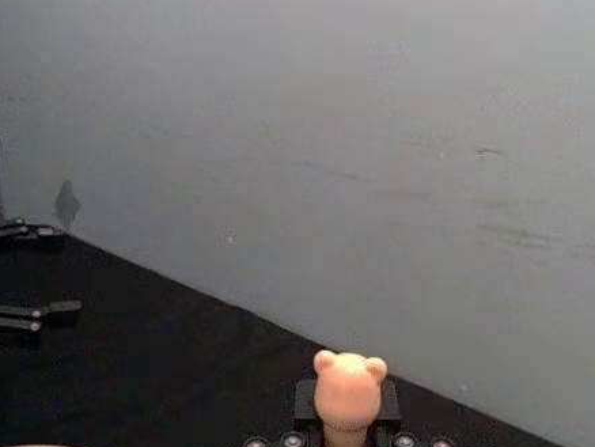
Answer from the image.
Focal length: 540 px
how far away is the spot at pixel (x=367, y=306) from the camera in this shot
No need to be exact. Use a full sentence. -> The spot at pixel (x=367, y=306) has a depth from the camera of 20 inches.
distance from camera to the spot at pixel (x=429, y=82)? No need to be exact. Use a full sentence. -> In camera coordinates, the spot at pixel (x=429, y=82) has a depth of 17 inches.
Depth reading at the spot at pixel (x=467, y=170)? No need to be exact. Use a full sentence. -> From the look of it, the spot at pixel (x=467, y=170) is 17 inches from the camera.
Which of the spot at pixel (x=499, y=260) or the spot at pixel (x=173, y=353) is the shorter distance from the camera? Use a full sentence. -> In this photo, of the spot at pixel (x=499, y=260) and the spot at pixel (x=173, y=353), the one closer to the camera is the spot at pixel (x=499, y=260).
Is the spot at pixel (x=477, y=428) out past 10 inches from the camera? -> yes
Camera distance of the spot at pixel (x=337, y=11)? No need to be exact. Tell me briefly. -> The spot at pixel (x=337, y=11) sits 18 inches from the camera.
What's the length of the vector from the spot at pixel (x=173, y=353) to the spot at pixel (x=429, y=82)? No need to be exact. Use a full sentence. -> Taking depth into account, the spot at pixel (x=173, y=353) and the spot at pixel (x=429, y=82) are 13 inches apart.
